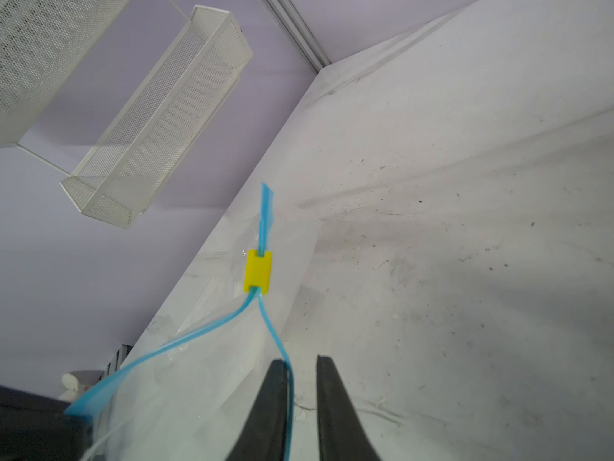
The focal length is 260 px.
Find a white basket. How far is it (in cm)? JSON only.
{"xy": [112, 186], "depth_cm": 34.1}
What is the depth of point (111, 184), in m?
0.338
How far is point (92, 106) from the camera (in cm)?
42.4
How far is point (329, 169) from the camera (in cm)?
33.7
